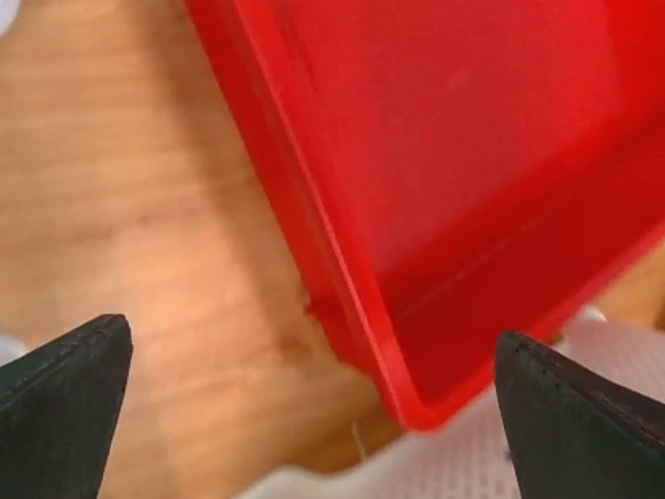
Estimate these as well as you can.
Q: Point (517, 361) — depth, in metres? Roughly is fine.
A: 0.13 metres
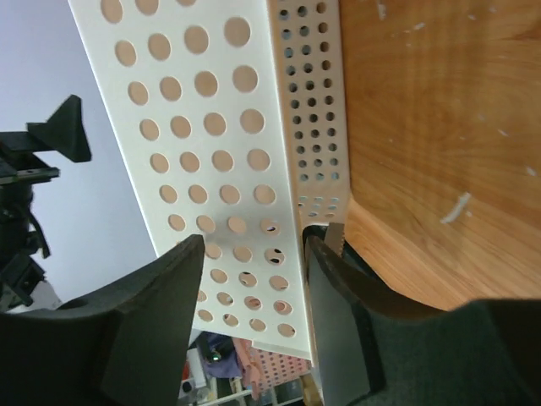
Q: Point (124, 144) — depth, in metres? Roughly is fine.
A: 0.14 metres
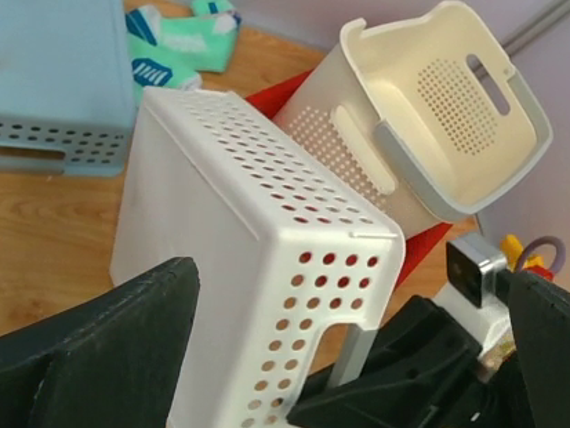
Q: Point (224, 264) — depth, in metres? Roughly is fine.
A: 0.32 metres
